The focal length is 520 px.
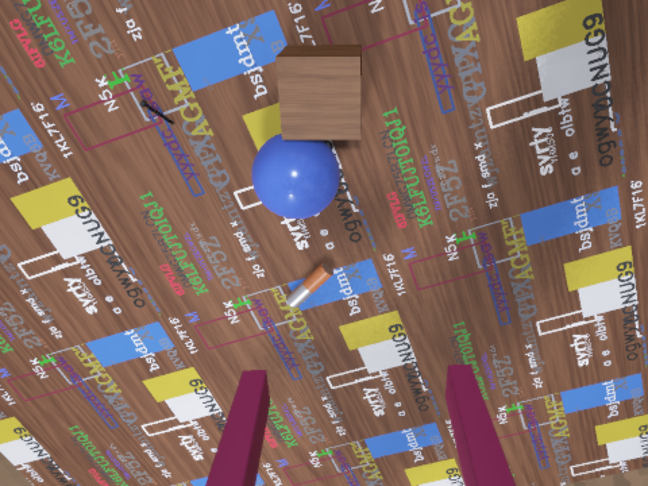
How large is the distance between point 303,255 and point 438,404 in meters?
0.226

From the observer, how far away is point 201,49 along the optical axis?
397 millimetres

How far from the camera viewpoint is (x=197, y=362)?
54.3 centimetres

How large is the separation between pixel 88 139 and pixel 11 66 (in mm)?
71

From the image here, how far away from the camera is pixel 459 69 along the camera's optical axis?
1.271 ft

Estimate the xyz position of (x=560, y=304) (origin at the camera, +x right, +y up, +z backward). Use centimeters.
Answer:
(22.4, -5.8, -47.9)

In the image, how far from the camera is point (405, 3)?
0.369 metres

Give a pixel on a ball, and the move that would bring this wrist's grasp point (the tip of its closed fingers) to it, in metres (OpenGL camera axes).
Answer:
(296, 177), offset (-0.028, 0.082, -0.235)

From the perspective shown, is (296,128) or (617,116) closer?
(296,128)

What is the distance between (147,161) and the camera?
0.443 m

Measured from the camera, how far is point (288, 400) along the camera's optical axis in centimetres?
56.0

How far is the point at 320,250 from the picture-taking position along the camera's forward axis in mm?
470

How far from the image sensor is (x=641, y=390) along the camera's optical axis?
522 millimetres

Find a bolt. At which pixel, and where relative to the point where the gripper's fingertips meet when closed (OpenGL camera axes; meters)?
(143,104), offset (-0.146, 0.143, -0.280)

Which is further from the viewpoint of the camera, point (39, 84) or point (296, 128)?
point (39, 84)

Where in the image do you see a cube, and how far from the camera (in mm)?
(320,92), 350 mm

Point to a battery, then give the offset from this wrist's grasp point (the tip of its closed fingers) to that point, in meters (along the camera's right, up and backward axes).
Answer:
(309, 285), offset (-0.021, -0.002, -0.338)

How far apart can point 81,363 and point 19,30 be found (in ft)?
1.044

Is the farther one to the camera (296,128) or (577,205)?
(577,205)

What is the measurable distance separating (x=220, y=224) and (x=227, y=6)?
177mm

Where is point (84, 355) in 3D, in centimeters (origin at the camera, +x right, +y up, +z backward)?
(-24.0, -11.4, -54.8)
